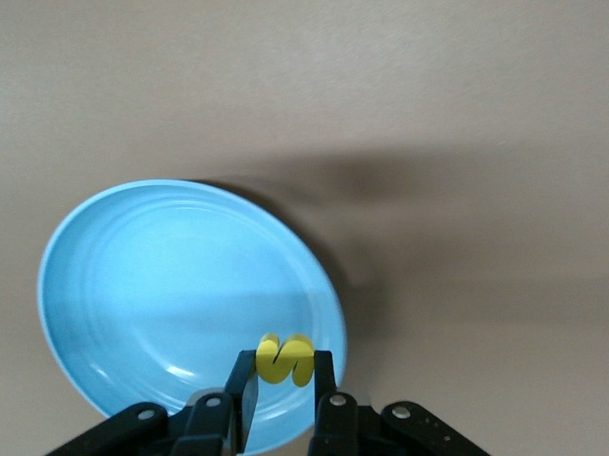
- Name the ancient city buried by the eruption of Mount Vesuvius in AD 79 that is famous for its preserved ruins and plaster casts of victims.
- Pompeii
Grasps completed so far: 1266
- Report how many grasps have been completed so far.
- 1266 grasps
- Calculate the distance from the point at [235, 263] to the blue plate seen at [143, 285]. Give it in cm. Tell me briefly.
- About 6.6 centimetres apart.
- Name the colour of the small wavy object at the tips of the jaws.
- The small wavy object is yellow.
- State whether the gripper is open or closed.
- Closed on a small object
- At what distance from the camera does the blue plate seen at [143, 285] appear? Give it in cm. Answer in a sentence.
- Its depth is about 23.6 centimetres.
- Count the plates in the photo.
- One plate
- Tell me how far into the scene the point at [410, 265] sits, measured from the camera. Give it in cm. Answer in a sentence.
- That's 21.7 centimetres.
- Looking at this photo, what's the depth of the point at [343, 398]? Give it in cm. Tell me briefly.
- Depth: 11.8 centimetres.
